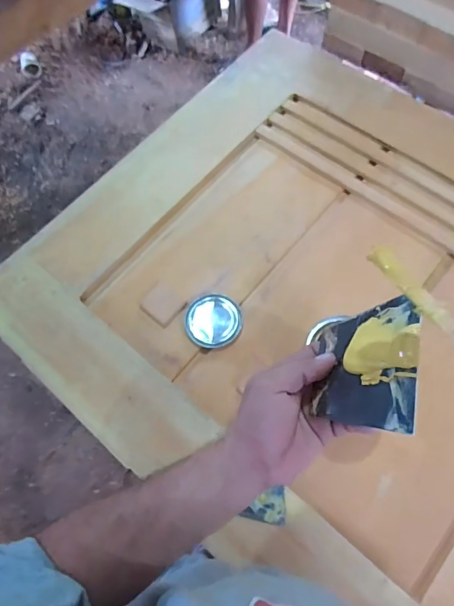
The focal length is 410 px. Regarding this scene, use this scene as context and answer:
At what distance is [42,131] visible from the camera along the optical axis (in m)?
2.018

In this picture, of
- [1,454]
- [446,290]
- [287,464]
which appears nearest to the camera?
[287,464]

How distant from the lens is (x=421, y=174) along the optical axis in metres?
0.803

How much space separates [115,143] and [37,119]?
395 millimetres

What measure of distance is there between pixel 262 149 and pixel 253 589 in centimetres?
73.4

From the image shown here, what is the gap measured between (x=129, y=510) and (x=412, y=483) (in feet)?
1.404

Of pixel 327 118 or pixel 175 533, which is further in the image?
pixel 327 118

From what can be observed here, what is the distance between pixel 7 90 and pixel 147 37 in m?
0.794

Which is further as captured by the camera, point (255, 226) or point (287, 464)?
point (255, 226)

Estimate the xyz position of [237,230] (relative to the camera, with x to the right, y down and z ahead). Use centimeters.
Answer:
(1.9, -13.2, 75.3)

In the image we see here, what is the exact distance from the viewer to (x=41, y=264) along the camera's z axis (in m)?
0.726

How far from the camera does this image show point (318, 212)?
769 millimetres

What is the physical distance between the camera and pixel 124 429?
1.980 feet

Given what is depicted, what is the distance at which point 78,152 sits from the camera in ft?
6.334

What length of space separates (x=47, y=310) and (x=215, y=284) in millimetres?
289

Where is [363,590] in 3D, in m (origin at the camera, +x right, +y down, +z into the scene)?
(0.176, 0.373, 0.517)

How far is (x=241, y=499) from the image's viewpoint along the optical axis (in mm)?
337

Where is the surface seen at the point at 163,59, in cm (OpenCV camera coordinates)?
(-34.8, -132.5, 226.1)

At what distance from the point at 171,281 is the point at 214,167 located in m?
0.266

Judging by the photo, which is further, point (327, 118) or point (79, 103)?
point (79, 103)

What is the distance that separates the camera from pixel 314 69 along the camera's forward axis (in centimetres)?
89.6

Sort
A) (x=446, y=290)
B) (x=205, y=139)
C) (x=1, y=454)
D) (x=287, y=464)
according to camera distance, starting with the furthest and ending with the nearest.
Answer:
(x=1, y=454) → (x=205, y=139) → (x=446, y=290) → (x=287, y=464)

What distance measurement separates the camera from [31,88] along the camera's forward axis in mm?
2068
